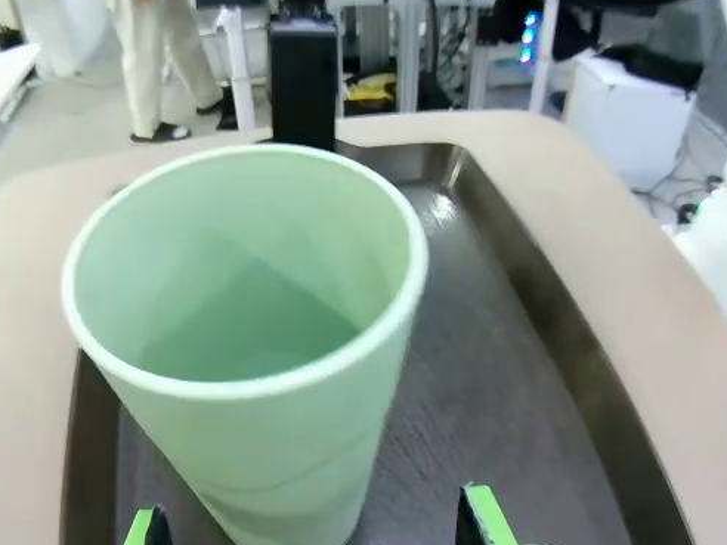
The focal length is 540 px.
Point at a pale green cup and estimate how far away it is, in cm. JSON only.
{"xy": [243, 290], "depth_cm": 18.4}
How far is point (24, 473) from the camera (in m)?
0.266
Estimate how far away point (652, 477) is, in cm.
21.6
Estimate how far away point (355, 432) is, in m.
0.129
